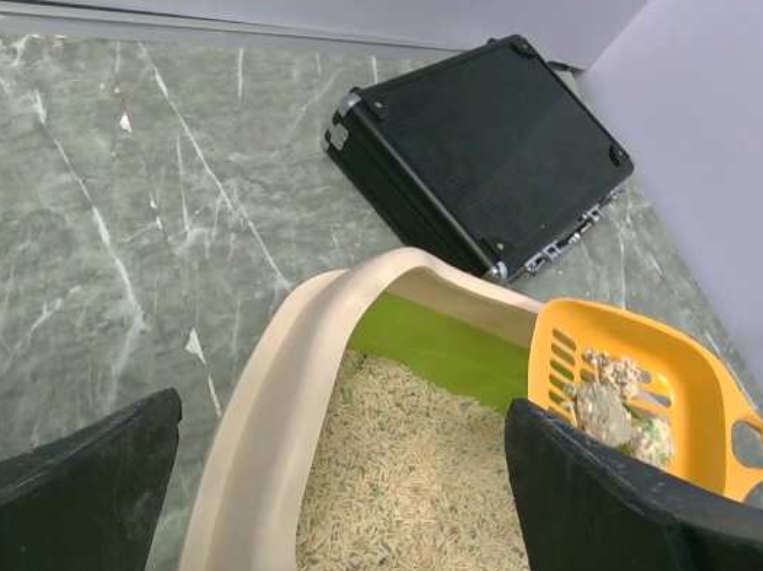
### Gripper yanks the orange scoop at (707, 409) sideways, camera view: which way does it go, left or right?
Left

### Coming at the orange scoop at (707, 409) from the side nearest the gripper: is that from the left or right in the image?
Left

